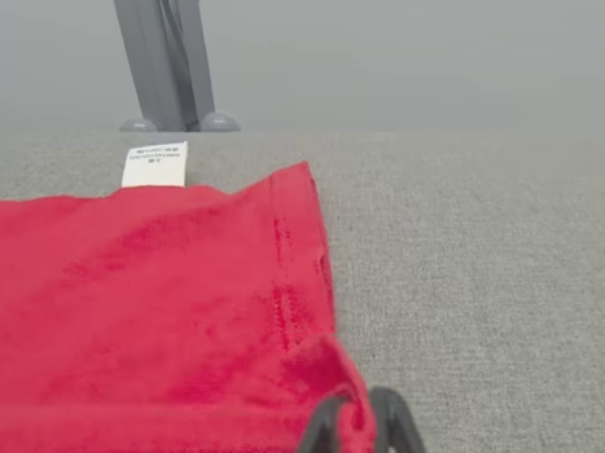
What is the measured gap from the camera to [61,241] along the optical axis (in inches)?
9.43

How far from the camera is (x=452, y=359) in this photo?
0.19m

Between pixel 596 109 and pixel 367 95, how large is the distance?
0.21m

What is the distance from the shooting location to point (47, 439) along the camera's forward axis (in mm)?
149

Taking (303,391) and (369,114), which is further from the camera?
(369,114)

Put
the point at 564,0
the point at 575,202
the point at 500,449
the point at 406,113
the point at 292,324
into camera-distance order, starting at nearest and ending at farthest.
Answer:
the point at 500,449, the point at 292,324, the point at 575,202, the point at 564,0, the point at 406,113

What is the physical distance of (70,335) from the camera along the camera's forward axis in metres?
0.20

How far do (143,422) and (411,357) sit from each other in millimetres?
84

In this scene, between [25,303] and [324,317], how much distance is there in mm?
97

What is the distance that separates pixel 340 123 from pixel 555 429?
486mm

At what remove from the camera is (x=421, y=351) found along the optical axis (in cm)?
19.6

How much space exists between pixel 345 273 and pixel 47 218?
0.12 meters

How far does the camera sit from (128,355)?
0.613 ft

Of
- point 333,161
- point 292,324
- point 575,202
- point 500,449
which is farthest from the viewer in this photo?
point 333,161

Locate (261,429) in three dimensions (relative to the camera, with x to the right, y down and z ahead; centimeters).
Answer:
(-1.1, 4.9, 15.0)

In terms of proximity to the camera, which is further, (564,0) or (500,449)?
(564,0)

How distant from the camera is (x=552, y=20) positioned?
561mm

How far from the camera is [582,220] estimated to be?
0.858ft

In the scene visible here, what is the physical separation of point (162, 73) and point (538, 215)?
0.44 m

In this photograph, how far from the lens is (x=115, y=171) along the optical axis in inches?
11.69

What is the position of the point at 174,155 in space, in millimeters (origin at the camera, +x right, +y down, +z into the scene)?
(-57, -30, 302)

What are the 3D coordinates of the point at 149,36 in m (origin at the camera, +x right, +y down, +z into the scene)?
(-0.131, -0.160, 0.603)

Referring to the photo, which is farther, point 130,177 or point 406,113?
point 406,113
